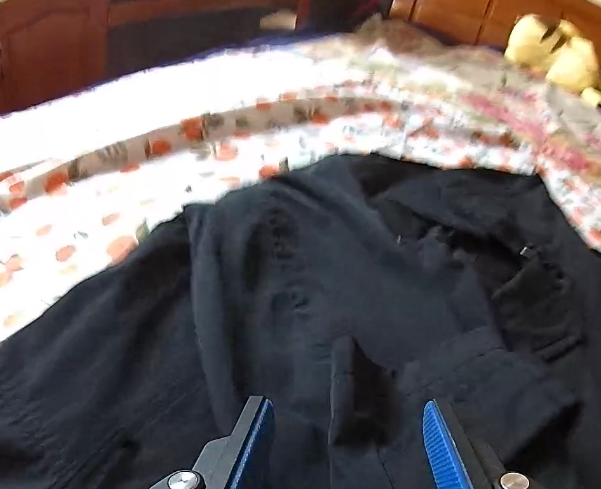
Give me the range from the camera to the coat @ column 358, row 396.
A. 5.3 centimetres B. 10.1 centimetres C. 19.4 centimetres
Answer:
C
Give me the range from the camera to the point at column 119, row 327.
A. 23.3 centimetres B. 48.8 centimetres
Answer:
A
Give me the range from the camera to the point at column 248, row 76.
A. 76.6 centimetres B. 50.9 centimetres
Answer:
A
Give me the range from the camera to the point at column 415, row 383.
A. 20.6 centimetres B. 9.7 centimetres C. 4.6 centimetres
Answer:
A
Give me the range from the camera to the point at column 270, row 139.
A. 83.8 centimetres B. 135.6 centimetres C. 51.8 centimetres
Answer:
C
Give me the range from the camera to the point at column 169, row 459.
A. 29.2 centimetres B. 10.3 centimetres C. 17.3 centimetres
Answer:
C
